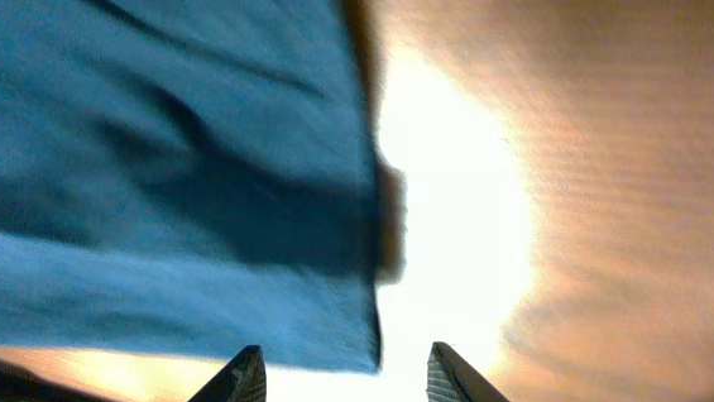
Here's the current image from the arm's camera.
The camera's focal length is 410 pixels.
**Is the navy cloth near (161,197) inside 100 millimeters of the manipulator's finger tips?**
no

